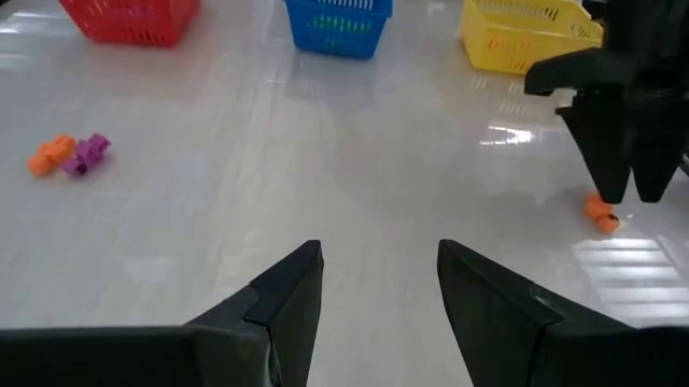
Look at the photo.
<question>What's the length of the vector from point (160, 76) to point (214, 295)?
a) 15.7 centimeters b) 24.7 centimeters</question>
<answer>b)</answer>
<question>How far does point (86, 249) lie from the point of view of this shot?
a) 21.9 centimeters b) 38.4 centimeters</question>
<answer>a)</answer>
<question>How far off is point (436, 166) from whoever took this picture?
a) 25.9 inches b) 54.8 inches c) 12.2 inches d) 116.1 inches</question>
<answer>c)</answer>
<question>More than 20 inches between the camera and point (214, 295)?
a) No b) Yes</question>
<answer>a)</answer>
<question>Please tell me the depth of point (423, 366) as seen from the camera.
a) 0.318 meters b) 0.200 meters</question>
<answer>b)</answer>
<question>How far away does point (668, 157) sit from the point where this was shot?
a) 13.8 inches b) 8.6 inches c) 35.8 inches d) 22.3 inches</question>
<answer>b)</answer>
